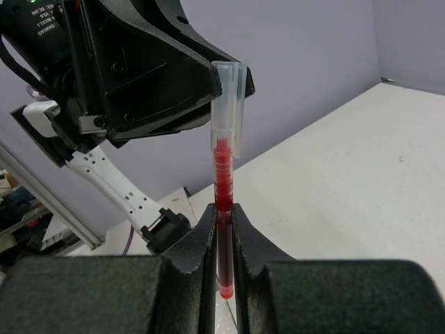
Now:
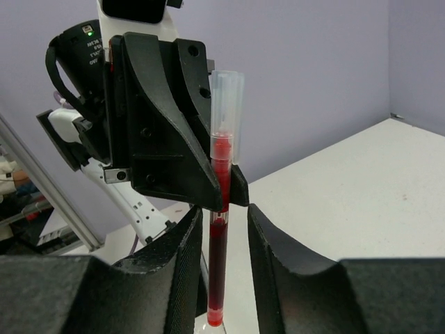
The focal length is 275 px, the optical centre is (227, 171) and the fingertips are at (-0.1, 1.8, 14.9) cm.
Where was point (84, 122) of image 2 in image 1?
[54, 110]
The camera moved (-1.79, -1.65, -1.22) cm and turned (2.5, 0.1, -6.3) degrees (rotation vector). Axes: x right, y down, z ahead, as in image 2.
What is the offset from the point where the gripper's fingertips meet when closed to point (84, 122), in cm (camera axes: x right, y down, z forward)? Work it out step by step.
Same point in image 1: (54, 110)
Lens distortion: small
With the camera's turn undone = (54, 110) rotated by (-2.5, -0.1, 6.3) degrees = (62, 104)
Parallax in x = 62 - 84 = -22 px
Pixels from centre = 62 - 227 = -165 px
Depth = (focal length · move right - pixels from centre · move ahead) / parallax = (275 · (-1.79) - (-165) · (-1.22)) / (-22) = (-492.25 - 201.3) / (-22) = -693.55 / (-22) = 31.5 cm
Right of the camera ≈ -16.6 cm
Down from the camera ≈ -5.7 cm
Offset = (right, down, depth) - fingertips = (-16.6, -5.7, 31.5) - (-0.1, 1.8, 14.9) = (-16.5, -7.5, 16.6) cm
Between the fingers? no
